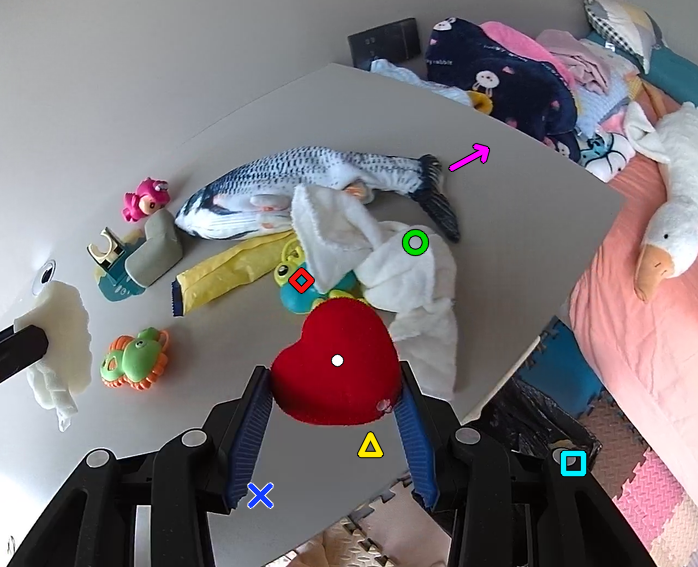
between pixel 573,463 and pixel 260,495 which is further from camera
pixel 260,495
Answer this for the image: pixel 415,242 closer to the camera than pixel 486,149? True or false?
true
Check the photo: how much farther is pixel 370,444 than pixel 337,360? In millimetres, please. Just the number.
81
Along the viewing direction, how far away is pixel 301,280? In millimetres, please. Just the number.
224
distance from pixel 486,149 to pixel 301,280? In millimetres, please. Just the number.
235
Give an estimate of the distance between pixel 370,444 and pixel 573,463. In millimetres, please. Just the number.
143
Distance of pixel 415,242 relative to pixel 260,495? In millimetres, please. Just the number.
187
